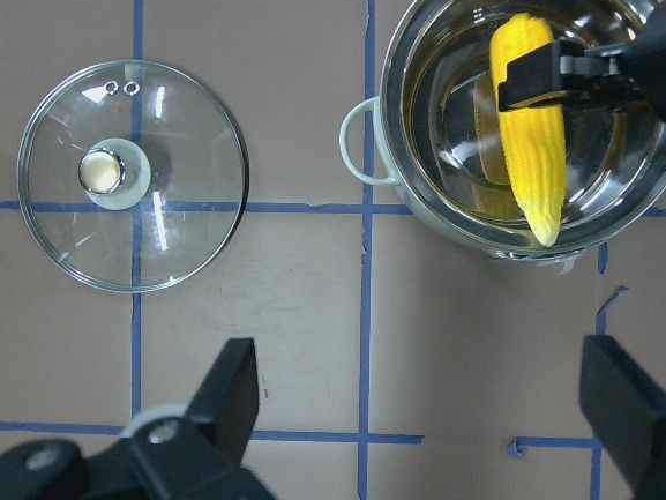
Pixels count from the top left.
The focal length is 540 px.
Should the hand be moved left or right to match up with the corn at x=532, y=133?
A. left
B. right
B
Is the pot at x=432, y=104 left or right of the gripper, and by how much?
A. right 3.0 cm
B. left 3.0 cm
A
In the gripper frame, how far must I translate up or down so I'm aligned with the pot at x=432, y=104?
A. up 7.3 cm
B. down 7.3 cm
A
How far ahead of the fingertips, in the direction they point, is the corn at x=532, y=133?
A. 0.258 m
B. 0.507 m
A
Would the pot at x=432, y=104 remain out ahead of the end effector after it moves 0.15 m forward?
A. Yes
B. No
A
